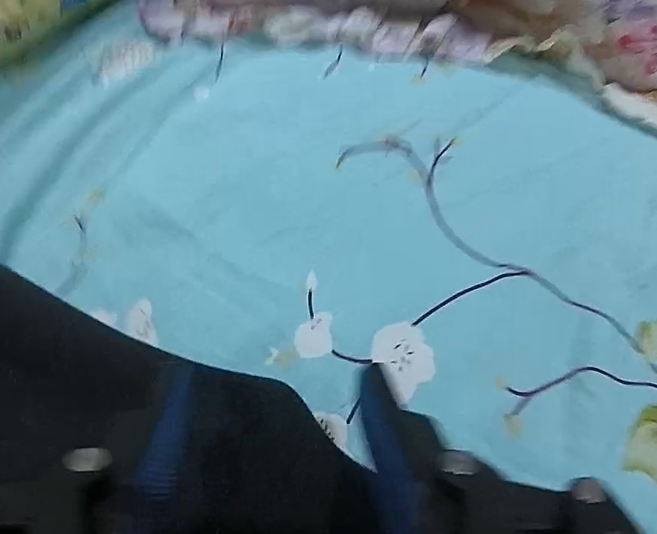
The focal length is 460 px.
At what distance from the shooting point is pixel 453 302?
17.4cm

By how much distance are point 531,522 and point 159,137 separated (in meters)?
0.254

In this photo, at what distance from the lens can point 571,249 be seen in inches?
7.02

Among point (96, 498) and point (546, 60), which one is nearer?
point (96, 498)

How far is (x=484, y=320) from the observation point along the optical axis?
168 mm

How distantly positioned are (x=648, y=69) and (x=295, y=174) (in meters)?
0.238

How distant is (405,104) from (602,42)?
0.142 metres

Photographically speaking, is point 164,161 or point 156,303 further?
point 164,161

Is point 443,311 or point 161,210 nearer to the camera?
point 443,311

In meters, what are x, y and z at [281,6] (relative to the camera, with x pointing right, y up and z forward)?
(-0.031, 0.195, 0.304)

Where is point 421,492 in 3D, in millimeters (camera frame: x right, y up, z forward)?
(18, -40, 74)

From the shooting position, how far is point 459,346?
0.164 meters

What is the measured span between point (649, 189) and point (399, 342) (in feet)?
0.501

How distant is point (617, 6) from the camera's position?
21.2 centimetres

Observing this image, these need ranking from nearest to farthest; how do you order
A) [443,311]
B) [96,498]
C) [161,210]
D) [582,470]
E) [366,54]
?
[96,498] < [582,470] < [443,311] < [161,210] < [366,54]

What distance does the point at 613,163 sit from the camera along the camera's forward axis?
199 millimetres

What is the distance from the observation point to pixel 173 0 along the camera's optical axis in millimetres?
330

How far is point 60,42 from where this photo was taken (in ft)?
1.052

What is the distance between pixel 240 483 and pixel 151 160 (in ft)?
0.593

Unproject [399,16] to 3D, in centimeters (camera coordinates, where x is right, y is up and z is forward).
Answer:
(5.2, 17.0, 27.9)

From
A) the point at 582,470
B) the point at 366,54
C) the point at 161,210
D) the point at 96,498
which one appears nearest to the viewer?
the point at 96,498

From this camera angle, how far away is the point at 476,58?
0.827 feet

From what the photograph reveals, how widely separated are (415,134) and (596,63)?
0.139 meters
